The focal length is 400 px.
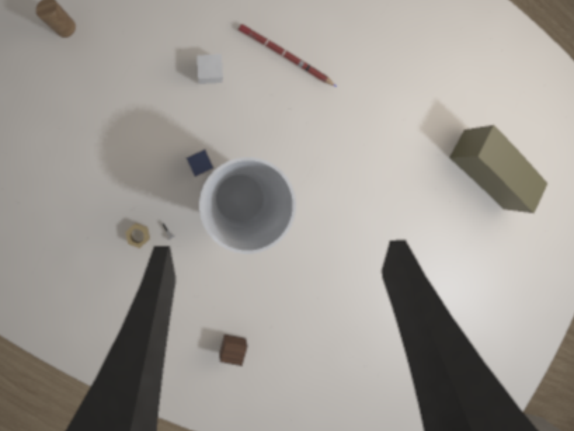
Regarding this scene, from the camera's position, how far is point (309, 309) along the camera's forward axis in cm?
50.0

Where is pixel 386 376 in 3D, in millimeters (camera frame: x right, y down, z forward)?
(147, 232, 535)

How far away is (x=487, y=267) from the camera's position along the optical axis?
0.55m

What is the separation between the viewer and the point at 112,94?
0.43 meters

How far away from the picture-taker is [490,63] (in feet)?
1.70

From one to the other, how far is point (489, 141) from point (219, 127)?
33.4cm

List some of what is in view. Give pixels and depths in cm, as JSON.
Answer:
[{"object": "cube", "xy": [199, 163], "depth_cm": 43.2}, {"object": "pencil", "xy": [285, 54], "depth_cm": 45.1}, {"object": "nut", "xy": [132, 240], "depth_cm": 44.0}, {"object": "block", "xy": [209, 69], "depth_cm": 41.9}, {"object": "cylinder", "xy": [55, 17], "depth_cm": 34.7}, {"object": "cup", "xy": [247, 205], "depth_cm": 46.7}]

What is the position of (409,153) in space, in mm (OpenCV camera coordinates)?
(161, -79, 504)

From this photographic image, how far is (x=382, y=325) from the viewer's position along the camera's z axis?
523 mm

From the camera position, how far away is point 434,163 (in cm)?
51.3

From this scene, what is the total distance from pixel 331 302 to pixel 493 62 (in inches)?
16.64

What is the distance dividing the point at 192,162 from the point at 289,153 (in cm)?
11.7

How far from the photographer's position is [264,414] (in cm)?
50.7

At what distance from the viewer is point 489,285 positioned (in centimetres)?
55.3

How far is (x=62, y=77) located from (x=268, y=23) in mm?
266
